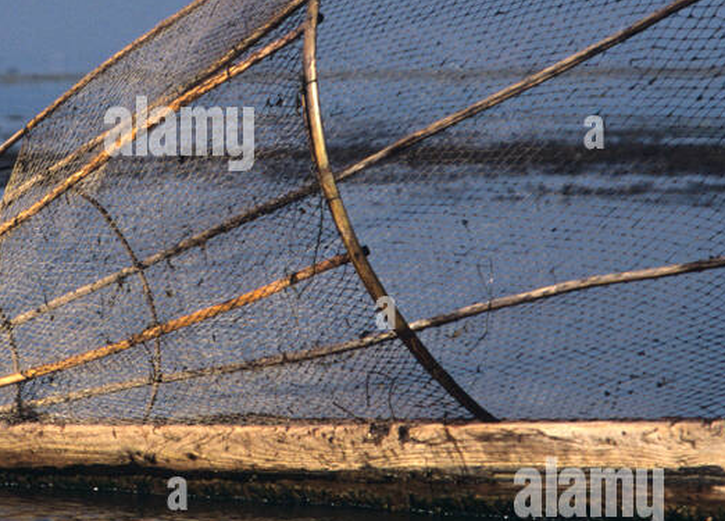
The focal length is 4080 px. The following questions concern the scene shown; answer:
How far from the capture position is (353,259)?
42.5ft

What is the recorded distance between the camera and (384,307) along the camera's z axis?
1307 centimetres

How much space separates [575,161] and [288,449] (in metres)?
34.0

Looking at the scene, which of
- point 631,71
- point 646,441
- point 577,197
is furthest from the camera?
point 577,197

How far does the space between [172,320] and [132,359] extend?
0.39 metres

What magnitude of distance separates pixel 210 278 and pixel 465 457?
60.9 inches

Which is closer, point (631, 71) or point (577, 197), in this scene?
point (631, 71)

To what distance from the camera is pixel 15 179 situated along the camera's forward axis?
15407mm

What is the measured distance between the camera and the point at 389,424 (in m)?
13.4

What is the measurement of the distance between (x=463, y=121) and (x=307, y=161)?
1004mm

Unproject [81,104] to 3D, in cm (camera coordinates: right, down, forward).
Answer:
(-105, -58, 1523)

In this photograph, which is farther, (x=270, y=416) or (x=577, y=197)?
(x=577, y=197)

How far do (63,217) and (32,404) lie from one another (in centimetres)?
69

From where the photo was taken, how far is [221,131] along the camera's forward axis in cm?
1401

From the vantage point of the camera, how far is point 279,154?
14083mm

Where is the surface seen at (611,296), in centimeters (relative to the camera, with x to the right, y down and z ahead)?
(91, 13, 1492)

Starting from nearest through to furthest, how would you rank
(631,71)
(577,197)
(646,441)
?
(646,441) < (631,71) < (577,197)

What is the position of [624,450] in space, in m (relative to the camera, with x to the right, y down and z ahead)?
(0.81, 0.59, 12.71)

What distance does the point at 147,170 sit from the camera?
14688mm

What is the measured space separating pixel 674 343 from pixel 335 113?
4.93ft

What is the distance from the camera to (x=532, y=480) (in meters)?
13.0

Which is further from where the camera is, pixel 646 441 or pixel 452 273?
pixel 452 273

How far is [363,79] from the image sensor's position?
15.0 meters
